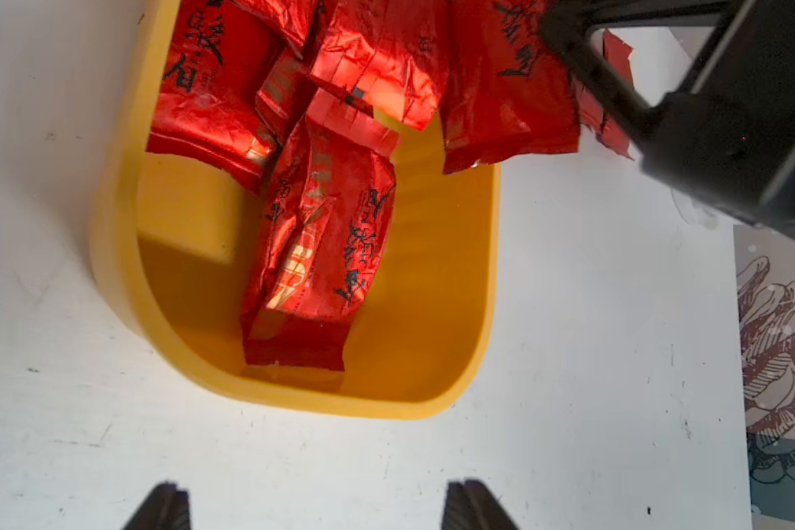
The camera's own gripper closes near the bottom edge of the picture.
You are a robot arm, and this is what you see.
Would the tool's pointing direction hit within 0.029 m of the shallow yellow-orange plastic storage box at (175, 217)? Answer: no
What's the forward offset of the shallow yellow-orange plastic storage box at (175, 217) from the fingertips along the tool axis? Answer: 12.1 cm
